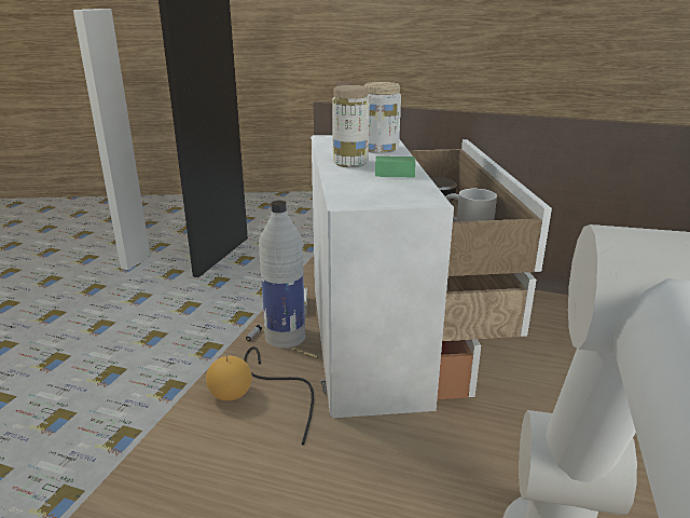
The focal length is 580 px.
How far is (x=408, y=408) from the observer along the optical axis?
1038 millimetres

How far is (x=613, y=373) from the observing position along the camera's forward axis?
0.52 m

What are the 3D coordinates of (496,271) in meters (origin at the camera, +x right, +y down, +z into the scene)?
(0.251, 0.021, 0.957)

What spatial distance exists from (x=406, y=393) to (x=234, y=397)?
1.023 feet

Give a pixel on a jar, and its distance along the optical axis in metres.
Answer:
[350,125], 1.032 metres

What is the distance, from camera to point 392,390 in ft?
3.34

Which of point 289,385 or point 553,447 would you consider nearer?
point 553,447

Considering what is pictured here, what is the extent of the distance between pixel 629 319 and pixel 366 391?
0.63m

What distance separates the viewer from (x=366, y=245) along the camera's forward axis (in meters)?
0.89

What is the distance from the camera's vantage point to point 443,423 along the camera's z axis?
1.02 meters

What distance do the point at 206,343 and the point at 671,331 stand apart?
2.38 metres

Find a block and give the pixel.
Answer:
(395,166)

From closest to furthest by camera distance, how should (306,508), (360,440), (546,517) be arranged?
(546,517) → (306,508) → (360,440)

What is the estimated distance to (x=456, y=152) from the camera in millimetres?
1322

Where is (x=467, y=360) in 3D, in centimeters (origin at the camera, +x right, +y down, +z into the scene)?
(21.8, 18.2, 102.9)

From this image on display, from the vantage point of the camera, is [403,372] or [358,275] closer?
[358,275]

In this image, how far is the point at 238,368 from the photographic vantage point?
104.6cm

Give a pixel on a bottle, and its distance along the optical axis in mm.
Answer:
[281, 280], 1158 mm

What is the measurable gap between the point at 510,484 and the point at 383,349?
0.29 meters

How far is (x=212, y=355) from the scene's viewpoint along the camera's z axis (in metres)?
2.51
